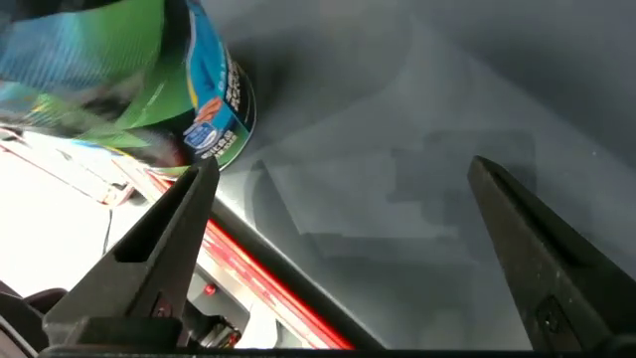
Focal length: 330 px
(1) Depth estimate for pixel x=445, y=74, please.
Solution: ~16.6 centimeters
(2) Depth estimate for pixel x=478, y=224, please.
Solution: ~15.2 centimeters
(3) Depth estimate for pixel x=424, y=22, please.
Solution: ~17.2 centimeters
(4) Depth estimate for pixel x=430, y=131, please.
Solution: ~16.1 centimeters
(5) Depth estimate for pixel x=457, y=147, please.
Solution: ~15.9 centimeters
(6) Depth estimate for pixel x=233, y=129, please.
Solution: ~14.5 centimeters
